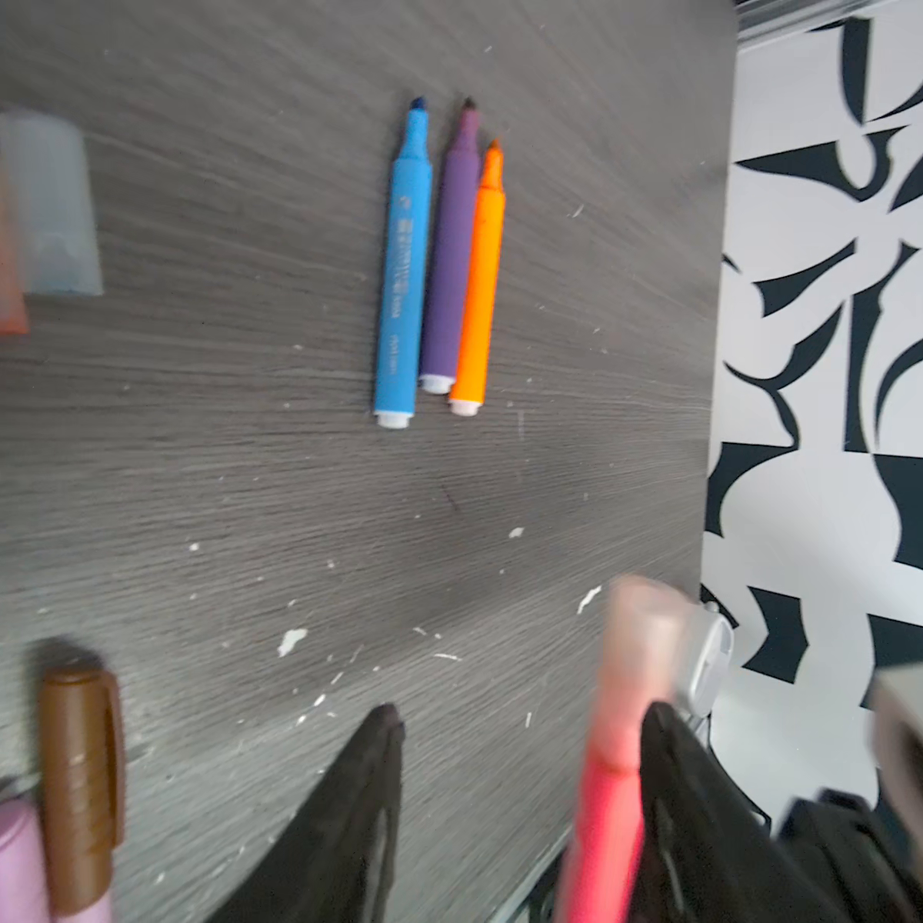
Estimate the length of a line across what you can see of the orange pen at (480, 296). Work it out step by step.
True size ≈ 11.9 cm
Edges: (463, 416), (501, 151)
Size in pixels = √((501 − 463)² + (416 − 151)²) = 268 px
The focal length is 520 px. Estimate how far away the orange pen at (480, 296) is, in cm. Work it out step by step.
Depth = focal length × true size ÷ size in pixels = 520 × 11.9 ÷ 268 = 23.1 cm
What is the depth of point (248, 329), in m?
0.166
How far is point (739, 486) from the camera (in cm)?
64.3
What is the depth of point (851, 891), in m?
0.140
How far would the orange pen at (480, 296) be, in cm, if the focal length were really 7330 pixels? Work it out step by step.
Depth = focal length × true size ÷ size in pixels = 7330 × 11.9 ÷ 268 = 325.5 cm
